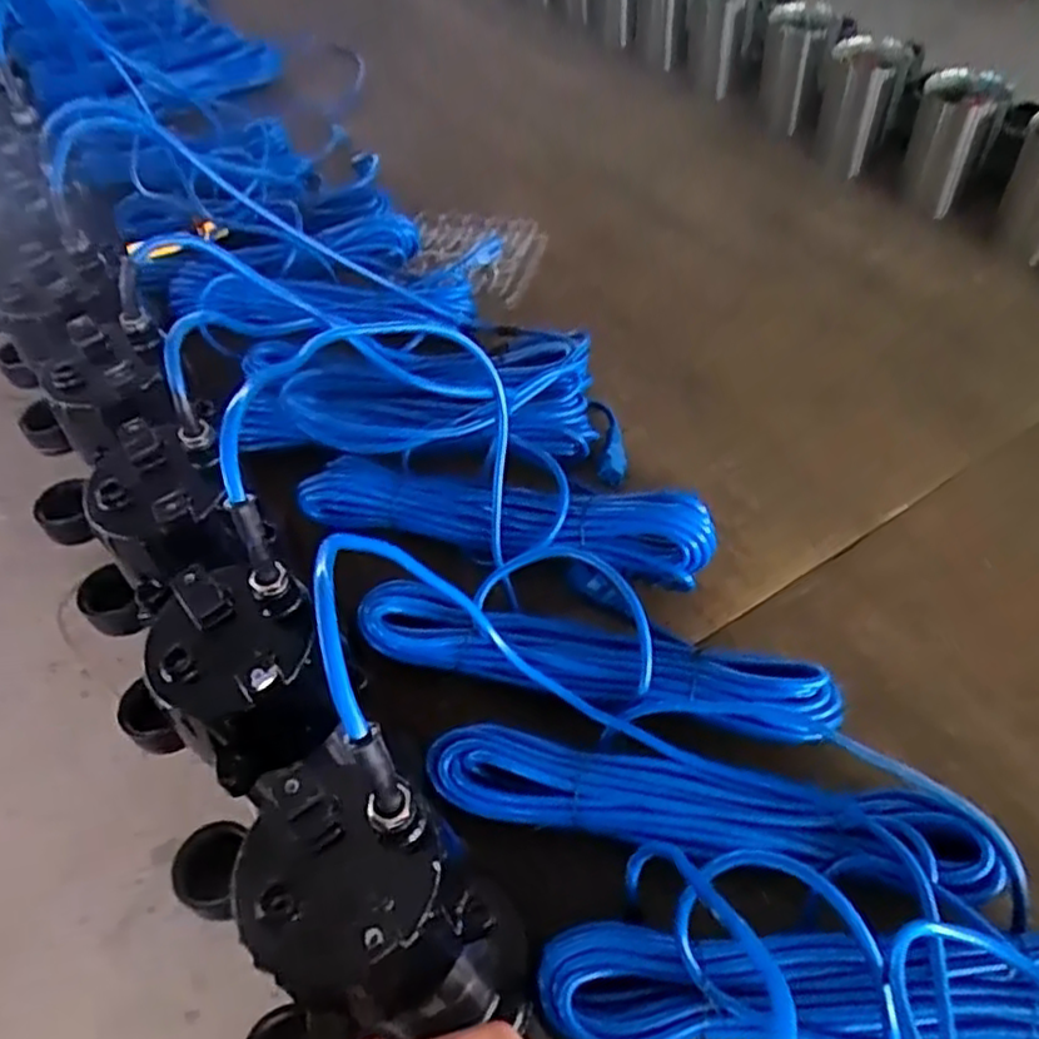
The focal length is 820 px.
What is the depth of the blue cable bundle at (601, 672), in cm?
59.4
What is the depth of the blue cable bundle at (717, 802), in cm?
51.9
